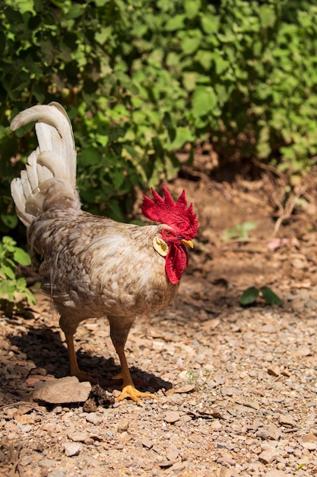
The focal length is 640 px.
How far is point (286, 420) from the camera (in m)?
4.172
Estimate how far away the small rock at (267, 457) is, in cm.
375.1
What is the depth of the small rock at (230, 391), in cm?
458.0
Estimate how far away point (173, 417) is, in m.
4.133
